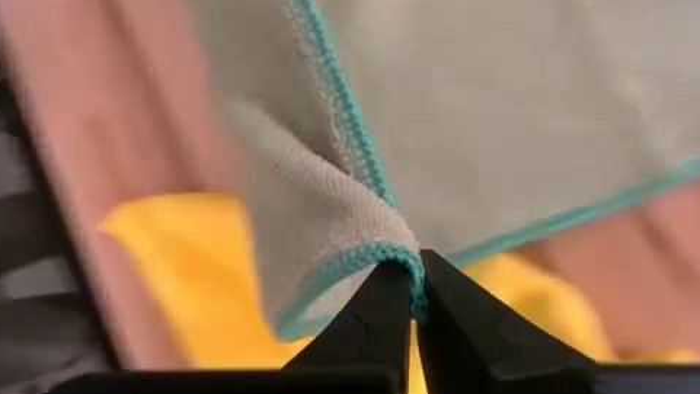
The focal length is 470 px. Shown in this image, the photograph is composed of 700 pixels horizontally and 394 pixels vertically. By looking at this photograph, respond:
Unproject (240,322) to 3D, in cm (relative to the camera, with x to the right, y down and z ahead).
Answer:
(-5.3, 6.1, 23.4)

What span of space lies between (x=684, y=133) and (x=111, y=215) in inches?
10.63

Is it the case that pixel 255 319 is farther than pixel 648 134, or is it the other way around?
pixel 255 319

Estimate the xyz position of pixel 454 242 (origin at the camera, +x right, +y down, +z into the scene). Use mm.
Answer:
(41, 18, 183)

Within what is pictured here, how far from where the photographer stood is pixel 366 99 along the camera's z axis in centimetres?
19.5

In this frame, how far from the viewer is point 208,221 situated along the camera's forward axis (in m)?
0.23

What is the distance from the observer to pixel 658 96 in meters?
0.16

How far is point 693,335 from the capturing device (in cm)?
15.9

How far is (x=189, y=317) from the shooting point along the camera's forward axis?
246mm

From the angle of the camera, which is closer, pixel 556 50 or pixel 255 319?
pixel 556 50

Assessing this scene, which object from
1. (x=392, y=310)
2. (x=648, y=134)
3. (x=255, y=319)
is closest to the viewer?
(x=392, y=310)

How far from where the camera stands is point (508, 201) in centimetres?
17.7

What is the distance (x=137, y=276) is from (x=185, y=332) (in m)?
0.04

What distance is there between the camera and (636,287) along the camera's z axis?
0.542ft

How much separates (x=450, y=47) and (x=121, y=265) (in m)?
0.21

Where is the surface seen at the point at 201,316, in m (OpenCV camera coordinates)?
(-0.075, 0.061, 0.243)

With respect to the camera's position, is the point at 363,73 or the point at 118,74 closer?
the point at 363,73

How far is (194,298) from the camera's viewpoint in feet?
0.80

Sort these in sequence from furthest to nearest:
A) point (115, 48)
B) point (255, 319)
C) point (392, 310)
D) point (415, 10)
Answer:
point (115, 48)
point (255, 319)
point (415, 10)
point (392, 310)

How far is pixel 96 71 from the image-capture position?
0.865 ft

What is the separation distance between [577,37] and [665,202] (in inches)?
2.63

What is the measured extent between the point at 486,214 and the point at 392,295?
0.11 m

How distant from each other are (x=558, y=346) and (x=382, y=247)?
0.04 metres
